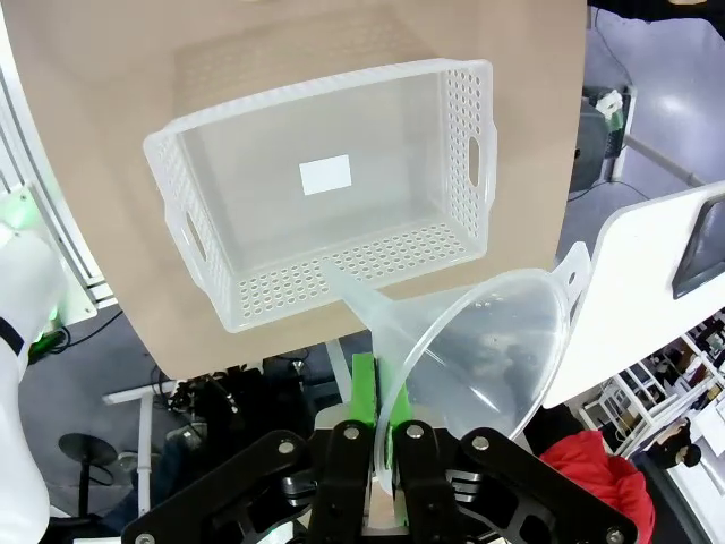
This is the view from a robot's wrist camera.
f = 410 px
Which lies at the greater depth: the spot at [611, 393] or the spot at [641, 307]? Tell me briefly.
The spot at [611, 393], I'd say.

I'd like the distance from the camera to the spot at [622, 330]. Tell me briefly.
About 83.1 centimetres.

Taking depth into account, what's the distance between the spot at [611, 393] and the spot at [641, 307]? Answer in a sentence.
My estimate is 291.9 centimetres.

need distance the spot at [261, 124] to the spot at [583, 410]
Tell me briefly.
382.0 centimetres or so.

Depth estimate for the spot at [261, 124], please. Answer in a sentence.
Its depth is about 35.1 centimetres.

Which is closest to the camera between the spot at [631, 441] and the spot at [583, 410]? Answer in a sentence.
The spot at [631, 441] is closer to the camera.

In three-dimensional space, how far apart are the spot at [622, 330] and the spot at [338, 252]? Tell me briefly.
Close to 75.8 centimetres.

